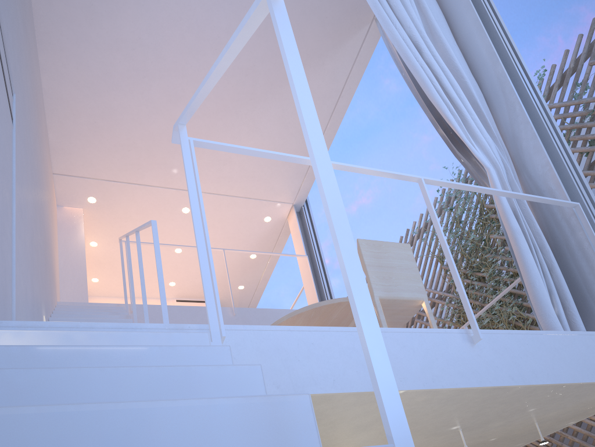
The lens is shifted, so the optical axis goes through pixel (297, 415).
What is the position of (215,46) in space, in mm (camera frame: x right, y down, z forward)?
(-455, -2054, 2664)

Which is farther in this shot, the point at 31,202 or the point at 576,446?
the point at 576,446

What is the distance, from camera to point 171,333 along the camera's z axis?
0.81 meters

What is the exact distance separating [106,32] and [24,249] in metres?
1.81

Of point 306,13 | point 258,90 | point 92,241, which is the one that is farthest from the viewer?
point 92,241

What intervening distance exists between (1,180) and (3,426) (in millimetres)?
1140

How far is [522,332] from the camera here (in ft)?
4.28

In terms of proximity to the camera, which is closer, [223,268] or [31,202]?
[31,202]

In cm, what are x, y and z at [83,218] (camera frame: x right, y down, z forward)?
(-160, -148, 358)

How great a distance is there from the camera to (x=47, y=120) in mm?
2857

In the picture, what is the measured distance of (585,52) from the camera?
3.44 metres

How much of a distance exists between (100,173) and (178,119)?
2.68 m

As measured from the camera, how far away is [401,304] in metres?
1.43

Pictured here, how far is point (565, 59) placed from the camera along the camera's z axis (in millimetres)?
3569

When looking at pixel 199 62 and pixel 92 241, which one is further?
pixel 92 241

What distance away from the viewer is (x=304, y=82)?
0.48m

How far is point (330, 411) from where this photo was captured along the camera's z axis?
1122 millimetres

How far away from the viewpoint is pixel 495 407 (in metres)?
1.37

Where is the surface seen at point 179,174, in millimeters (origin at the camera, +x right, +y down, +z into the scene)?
(-835, -1712, 3391)

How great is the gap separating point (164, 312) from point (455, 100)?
4.72ft

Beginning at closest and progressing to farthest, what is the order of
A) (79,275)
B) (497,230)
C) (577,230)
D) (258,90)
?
1. (577,230)
2. (258,90)
3. (79,275)
4. (497,230)

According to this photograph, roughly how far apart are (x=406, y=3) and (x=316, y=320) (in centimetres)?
152

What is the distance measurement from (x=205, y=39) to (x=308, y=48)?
1.95 ft
